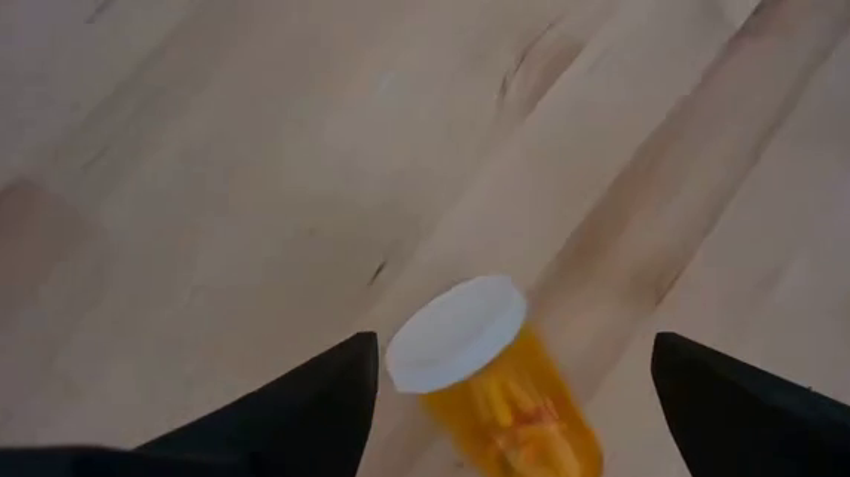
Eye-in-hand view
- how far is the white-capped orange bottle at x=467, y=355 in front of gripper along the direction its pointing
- 12 mm.
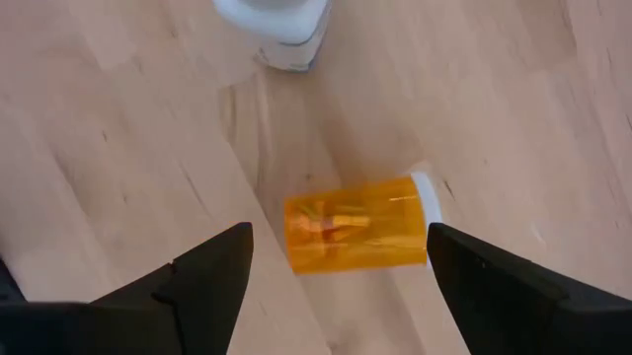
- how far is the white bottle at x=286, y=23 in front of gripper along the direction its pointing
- 17 mm.
